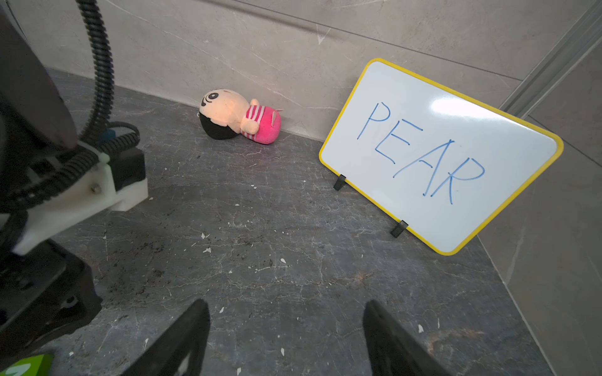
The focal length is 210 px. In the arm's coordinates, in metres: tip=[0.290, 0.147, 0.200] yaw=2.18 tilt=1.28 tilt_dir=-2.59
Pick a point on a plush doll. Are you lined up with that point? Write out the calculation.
Plush doll: at (230, 116)
Going straight down, the gripper lands at: (257, 375)
Offset right in the picture: about -0.103 m
Offset up in the picture: about 0.371 m
Picture right, in the arm's axes = (cos(yaw), sin(yaw)) = (cos(2.18), sin(2.18)) = (-0.572, 0.820)
Picture up, in the arm's axes = (-sin(yaw), cos(yaw)) = (-0.820, -0.572)
Move = offset right * picture right + offset up * picture up = -0.103 * (-0.572, 0.820) + 0.371 * (-0.820, -0.572) = (-0.245, -0.297) m
Goal = tip + move = (0.290, 0.147) + (-0.245, -0.297) = (0.045, -0.150) m
Length of the move = sqrt((-0.245)^2 + (-0.297)^2) = 0.385 m
Lined up (within 0.02 m)? 0.385 >= 0.02, so no
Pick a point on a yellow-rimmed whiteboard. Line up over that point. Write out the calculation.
Yellow-rimmed whiteboard: at (437, 155)
Going straight down, the gripper lands at: (257, 375)
Offset right in the picture: about 0.258 m
Offset up in the picture: about 0.254 m
Picture right, in the arm's axes = (cos(yaw), sin(yaw)) = (cos(2.18), sin(2.18)) = (-0.572, 0.820)
Picture up, in the arm's axes = (-sin(yaw), cos(yaw)) = (-0.820, -0.572)
Move = offset right * picture right + offset up * picture up = 0.258 * (-0.572, 0.820) + 0.254 * (-0.820, -0.572) = (-0.356, 0.066) m
Goal = tip + move = (0.290, 0.147) + (-0.356, 0.066) = (-0.066, 0.213) m
Length of the move = sqrt((-0.356)^2 + 0.066^2) = 0.362 m
Lined up before the move (within 0.02 m)? 0.362 >= 0.02, so no
